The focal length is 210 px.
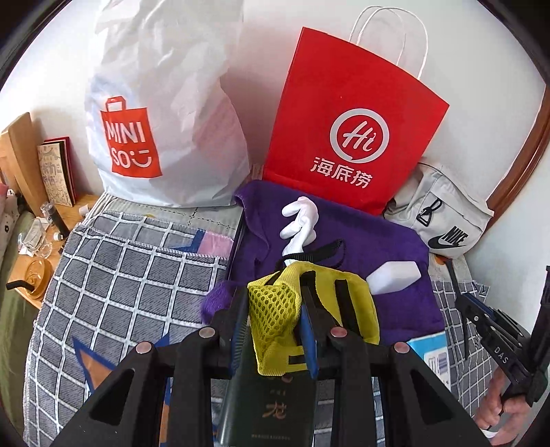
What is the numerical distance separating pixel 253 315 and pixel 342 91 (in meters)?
0.254

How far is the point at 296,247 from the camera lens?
0.235 m

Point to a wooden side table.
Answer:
[21,275]

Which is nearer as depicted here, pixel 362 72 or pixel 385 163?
pixel 362 72

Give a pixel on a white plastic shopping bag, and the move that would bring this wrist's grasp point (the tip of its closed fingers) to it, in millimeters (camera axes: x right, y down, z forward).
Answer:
[162,120], offset (-102, -146, 25)

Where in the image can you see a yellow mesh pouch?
(274, 318)

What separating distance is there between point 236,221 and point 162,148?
15.4 cm

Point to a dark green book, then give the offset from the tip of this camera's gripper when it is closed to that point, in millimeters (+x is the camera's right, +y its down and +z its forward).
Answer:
(272,406), offset (1, 96, -3)

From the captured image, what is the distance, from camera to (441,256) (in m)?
0.397

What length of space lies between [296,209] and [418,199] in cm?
25.6

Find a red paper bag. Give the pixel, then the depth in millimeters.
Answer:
(344, 137), 248 millimeters

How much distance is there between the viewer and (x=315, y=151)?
27.2 cm

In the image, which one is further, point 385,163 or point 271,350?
point 385,163

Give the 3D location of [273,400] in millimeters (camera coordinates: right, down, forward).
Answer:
(1, 127, 131)

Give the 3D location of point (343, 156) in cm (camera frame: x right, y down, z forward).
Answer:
(10.1, -11.7, 27.1)

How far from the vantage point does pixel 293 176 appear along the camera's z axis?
313 mm

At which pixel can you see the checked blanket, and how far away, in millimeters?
(120,275), 213 millimeters

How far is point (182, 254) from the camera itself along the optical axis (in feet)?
0.832

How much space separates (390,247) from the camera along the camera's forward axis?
342mm

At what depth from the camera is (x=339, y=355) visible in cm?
6.8

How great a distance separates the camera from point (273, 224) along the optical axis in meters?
0.308

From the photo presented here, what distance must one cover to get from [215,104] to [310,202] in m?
0.168

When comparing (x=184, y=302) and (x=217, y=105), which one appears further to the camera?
(x=184, y=302)
